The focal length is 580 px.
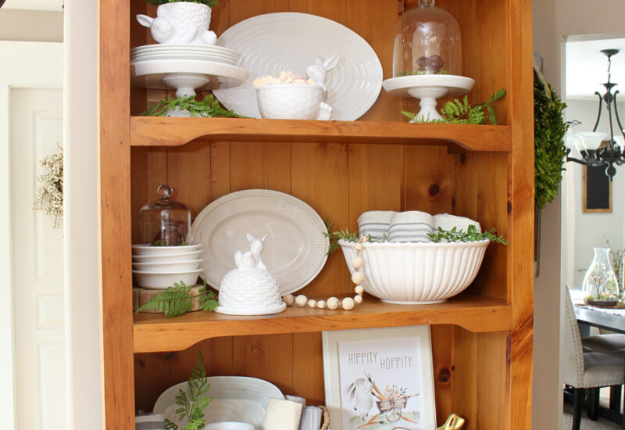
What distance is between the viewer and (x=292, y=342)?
1.54 metres

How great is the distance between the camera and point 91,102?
1.29m

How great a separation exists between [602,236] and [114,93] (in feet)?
20.3

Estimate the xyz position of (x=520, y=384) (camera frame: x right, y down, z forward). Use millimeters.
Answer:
(488, 397, 1361)

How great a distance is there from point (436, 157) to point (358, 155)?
0.76ft

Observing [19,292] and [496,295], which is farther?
[19,292]

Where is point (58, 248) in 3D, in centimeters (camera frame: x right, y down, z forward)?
(-146, 19, 333)

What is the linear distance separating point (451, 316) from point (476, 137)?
410 mm

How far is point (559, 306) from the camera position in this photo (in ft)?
6.79

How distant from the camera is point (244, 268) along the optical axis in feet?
4.23

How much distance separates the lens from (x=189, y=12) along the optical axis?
4.14 ft

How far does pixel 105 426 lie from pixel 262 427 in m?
0.36

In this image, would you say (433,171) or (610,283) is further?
(610,283)

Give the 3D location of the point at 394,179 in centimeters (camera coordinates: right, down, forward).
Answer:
(23, -10, 161)

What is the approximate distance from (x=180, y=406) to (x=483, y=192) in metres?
0.92

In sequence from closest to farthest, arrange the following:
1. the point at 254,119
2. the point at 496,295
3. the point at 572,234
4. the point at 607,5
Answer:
1. the point at 254,119
2. the point at 496,295
3. the point at 607,5
4. the point at 572,234

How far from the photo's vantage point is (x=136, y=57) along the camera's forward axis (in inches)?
49.3

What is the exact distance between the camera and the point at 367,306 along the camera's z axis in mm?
1375

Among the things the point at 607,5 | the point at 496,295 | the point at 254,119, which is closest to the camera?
the point at 254,119

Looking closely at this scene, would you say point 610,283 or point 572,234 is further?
point 572,234

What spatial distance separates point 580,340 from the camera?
3.35 m

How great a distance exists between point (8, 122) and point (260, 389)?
8.32 ft

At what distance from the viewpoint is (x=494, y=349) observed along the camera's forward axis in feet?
4.74
